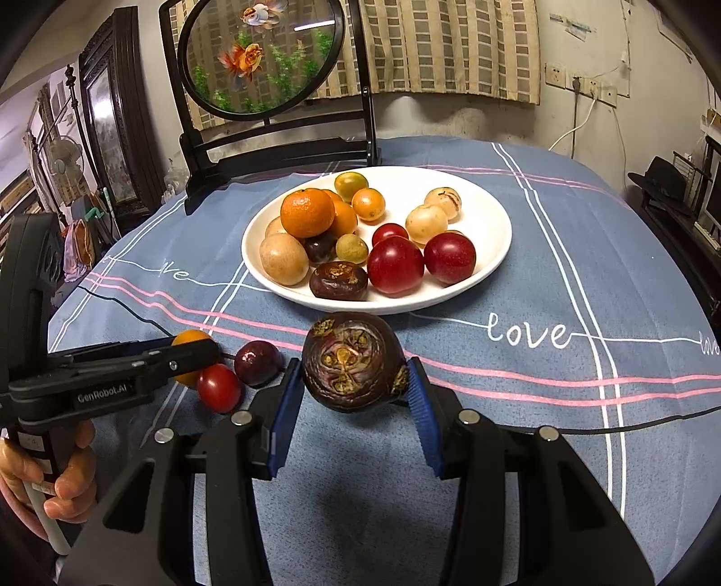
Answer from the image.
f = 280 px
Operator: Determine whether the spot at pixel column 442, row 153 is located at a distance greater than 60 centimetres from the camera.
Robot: no
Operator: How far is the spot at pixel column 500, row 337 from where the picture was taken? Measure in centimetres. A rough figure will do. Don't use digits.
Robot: seventeen centimetres
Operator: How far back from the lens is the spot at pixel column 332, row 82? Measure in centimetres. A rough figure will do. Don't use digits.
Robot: sixty-nine centimetres
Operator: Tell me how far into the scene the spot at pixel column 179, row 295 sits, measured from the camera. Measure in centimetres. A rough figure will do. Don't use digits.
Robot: twenty-five centimetres
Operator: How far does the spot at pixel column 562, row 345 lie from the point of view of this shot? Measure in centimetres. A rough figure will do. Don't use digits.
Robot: fifteen centimetres
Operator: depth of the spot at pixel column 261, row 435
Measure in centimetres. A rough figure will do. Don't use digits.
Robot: seven centimetres
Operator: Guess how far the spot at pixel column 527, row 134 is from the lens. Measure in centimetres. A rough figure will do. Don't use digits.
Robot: seventy-five centimetres
